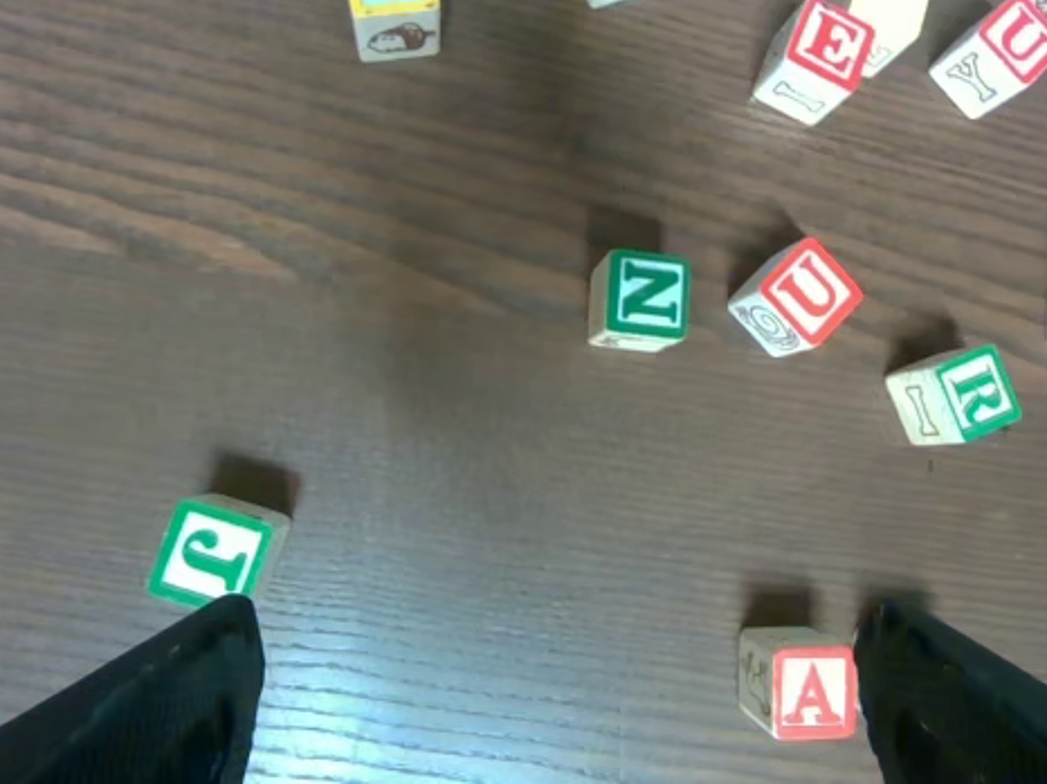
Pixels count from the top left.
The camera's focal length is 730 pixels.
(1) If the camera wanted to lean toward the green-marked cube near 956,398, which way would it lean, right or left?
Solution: Right
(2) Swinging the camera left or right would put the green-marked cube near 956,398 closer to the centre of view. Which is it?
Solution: Right
